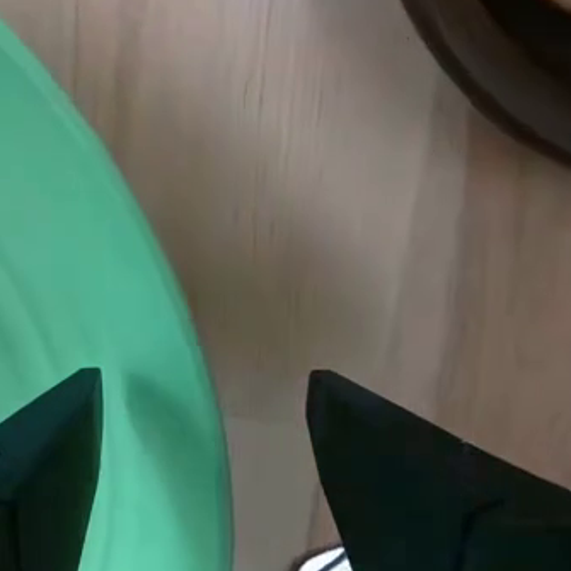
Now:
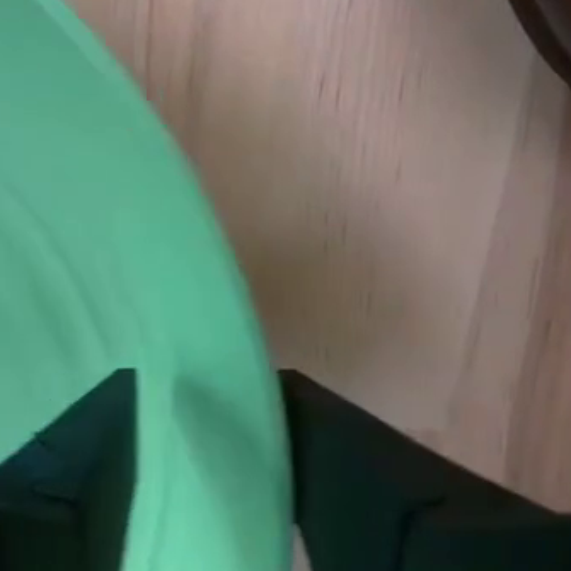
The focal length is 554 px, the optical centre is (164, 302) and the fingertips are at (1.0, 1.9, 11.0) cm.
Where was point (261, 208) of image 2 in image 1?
[192, 211]
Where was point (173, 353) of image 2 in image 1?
[117, 359]
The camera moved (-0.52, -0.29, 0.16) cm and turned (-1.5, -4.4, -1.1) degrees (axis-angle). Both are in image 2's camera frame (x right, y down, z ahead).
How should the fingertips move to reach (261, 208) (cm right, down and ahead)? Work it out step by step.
In image 1: (192, 211)
Lens distortion: small
Corrected for the turn = (192, 211) rotated by (1.5, 4.4, 1.1) degrees = (237, 196)
Shift in x = 237 − 261 = -24 px
Pixels from centre = 237 − 164 = 73 px
Depth = (focal length × move right − pixels from centre × move ahead) ÷ shift = (554 × (-0.52) − 73 × 0.16) ÷ (-24) = (-288.08 − 11.68) ÷ (-24) = -299.76 ÷ (-24) = 12.5 cm
Right of the camera = (x − centre x) × depth ÷ focal length = (261 − 164) × 12.5 ÷ 554 = 2.2 cm
Down from the camera = (y − centre y) × depth ÷ focal length = (208 − 302) × 12.5 ÷ 554 = -2.1 cm
Offset = (right, down, depth) − fingertips = (2.2, -2.1, 12.5) − (1.0, 1.9, 11.0) = (1.2, -4.0, 1.5) cm
Between the fingers? no
